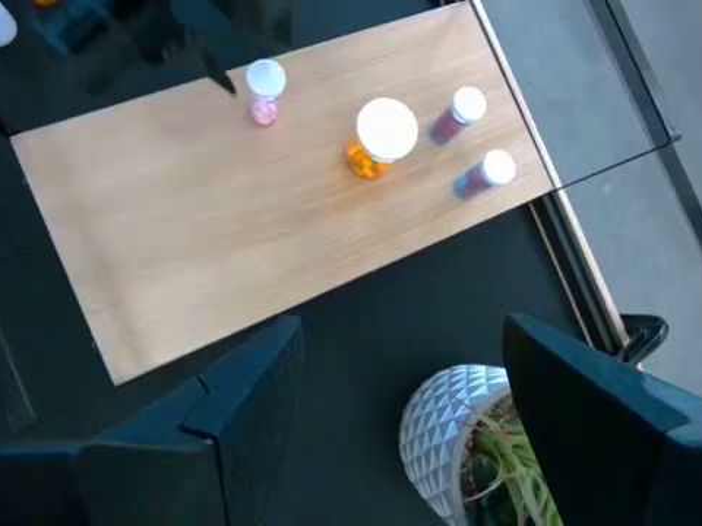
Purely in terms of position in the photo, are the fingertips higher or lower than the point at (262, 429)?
Higher.
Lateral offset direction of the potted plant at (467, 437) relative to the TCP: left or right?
Right.
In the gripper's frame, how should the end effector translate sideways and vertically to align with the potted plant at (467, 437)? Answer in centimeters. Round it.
Right 5 centimeters; down 16 centimeters.
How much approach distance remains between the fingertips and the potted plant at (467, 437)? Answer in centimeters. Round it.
Approx. 16 centimeters.
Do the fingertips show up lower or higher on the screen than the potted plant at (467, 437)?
Higher.
